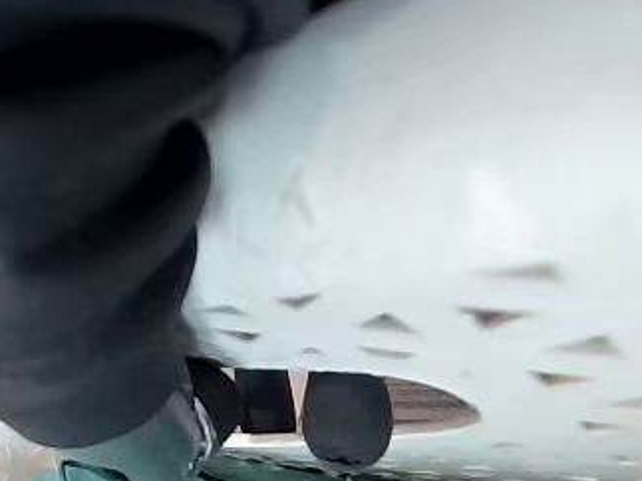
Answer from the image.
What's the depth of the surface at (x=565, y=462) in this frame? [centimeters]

12.4 cm.

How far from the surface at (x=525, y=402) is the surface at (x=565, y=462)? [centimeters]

3.6 cm.

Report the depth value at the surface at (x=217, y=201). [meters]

0.070 m.

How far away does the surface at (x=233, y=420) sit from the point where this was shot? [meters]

0.110 m.

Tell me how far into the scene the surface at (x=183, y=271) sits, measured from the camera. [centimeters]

7.0 cm.

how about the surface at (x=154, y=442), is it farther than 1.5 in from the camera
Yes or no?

Yes.

